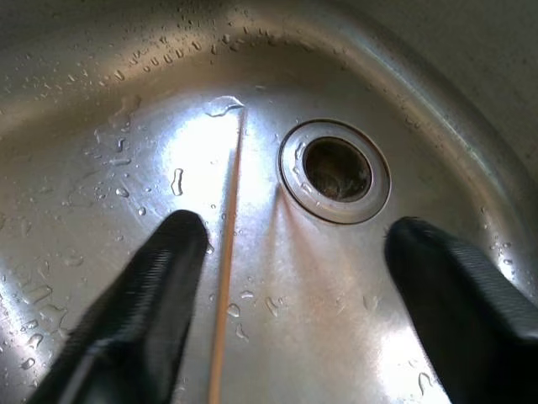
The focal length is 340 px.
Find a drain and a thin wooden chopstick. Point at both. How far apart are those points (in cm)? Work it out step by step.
Drain: pixel (336, 167), depth ≈ 29.8 cm
Thin wooden chopstick: pixel (227, 252), depth ≈ 24.2 cm
Difference across the image ≈ 10.9 cm
Depth difference = 29.8 - 24.2 = 5.6 cm
Distance = √(difference across the image² + depth difference²) = √(10.9² + 5.6²) = 12.3 cm
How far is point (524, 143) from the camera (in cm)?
28.6
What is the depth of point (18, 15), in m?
0.210
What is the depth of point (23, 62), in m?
0.226
